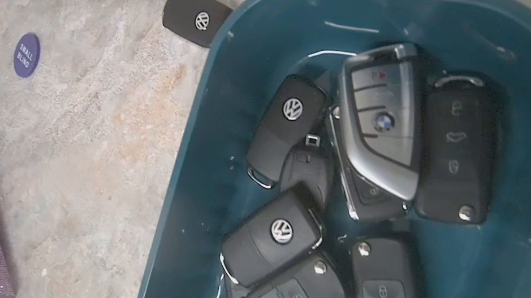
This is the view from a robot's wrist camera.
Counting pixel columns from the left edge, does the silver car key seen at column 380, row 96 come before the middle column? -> no
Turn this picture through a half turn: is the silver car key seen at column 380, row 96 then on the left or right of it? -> left
